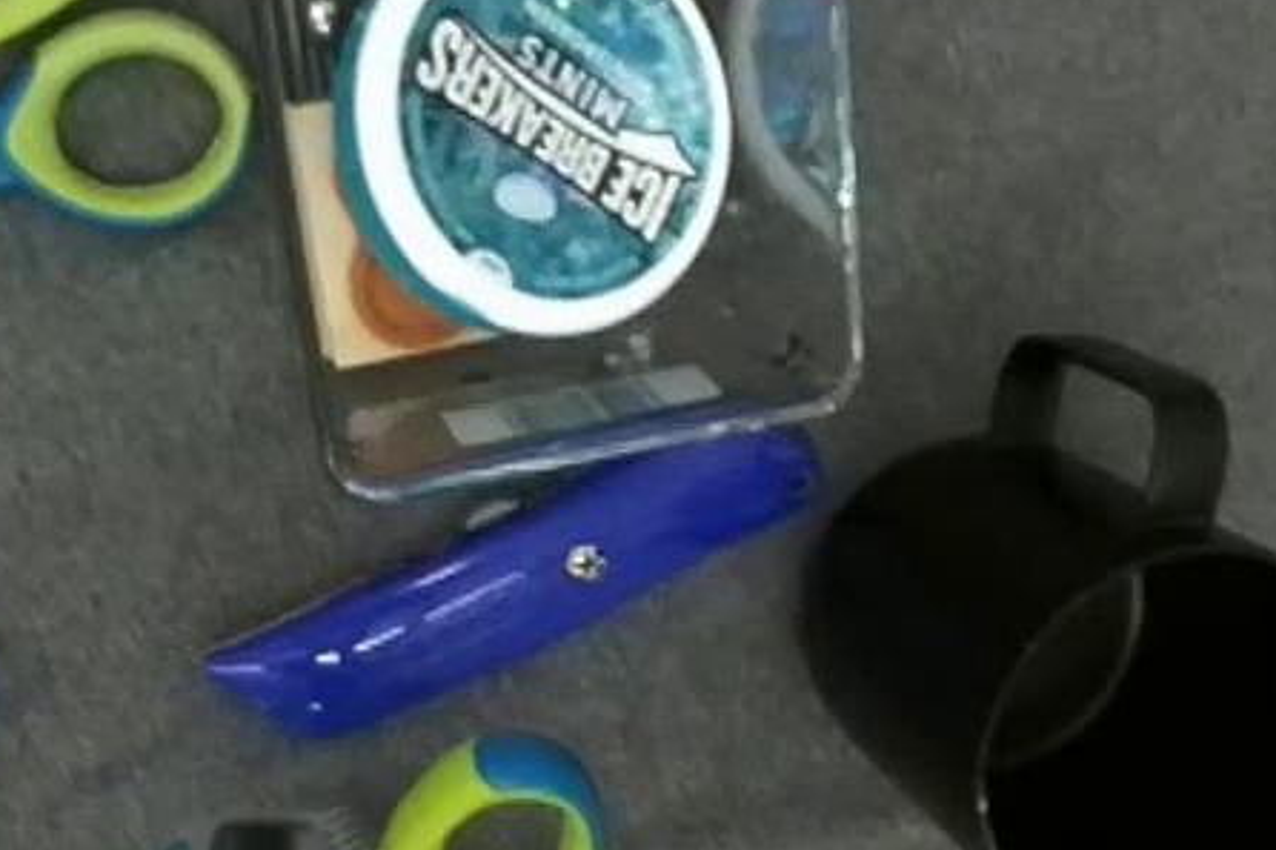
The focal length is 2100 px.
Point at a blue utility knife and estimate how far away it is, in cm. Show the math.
Pixel: (467, 608)
Edge pixels: (255, 706), (810, 446)
Apparent span = sqrt((810 - 255)^2 + (706 - 446)^2) = 613 px
Actual span: about 13.4 cm
Distance from the camera = focal length * actual span / apparent span = 2100 * 13.4 / 613 = 45.9 cm
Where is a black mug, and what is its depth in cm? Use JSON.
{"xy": [1102, 745], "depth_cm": 46.7}
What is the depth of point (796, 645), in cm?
49.1
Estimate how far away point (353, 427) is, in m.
0.390
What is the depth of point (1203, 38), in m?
0.462
